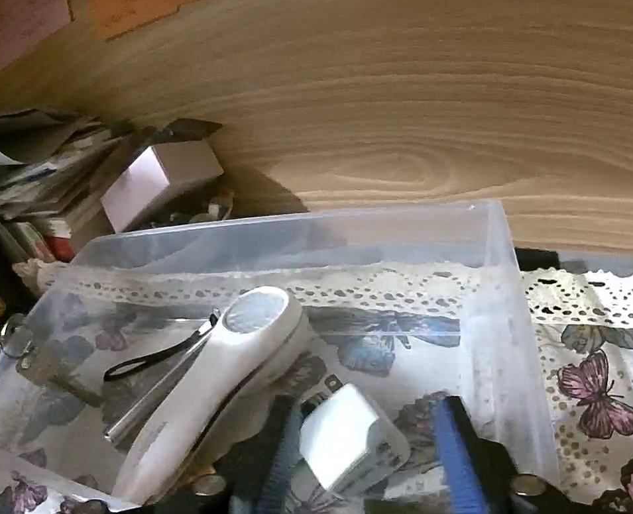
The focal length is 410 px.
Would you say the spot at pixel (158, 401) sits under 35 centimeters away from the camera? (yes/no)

Yes

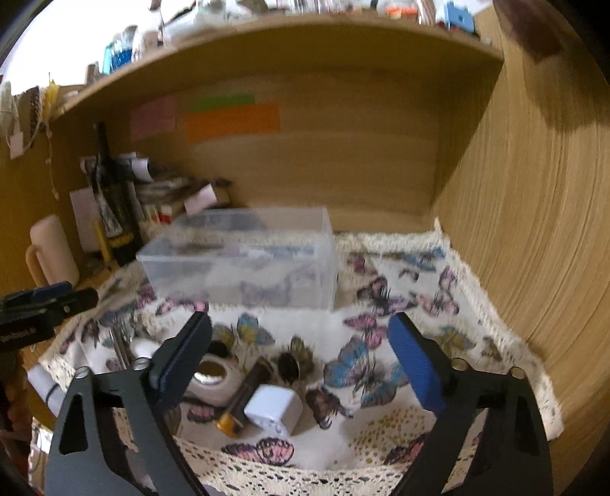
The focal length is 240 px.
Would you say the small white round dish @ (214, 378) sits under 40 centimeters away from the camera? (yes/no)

Yes

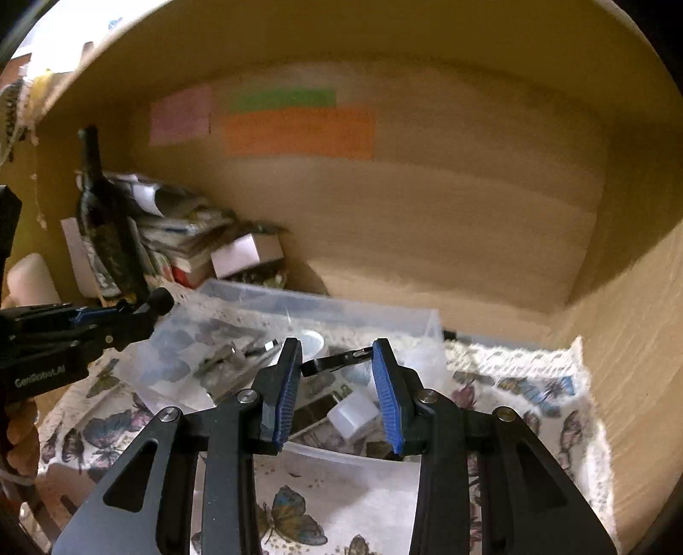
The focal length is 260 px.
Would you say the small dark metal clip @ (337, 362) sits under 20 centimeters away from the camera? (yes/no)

Yes

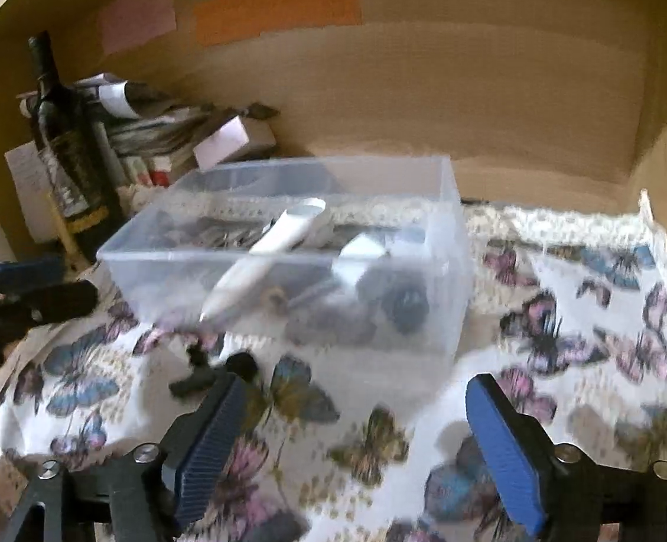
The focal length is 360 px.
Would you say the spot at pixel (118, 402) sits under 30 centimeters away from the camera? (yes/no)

Yes

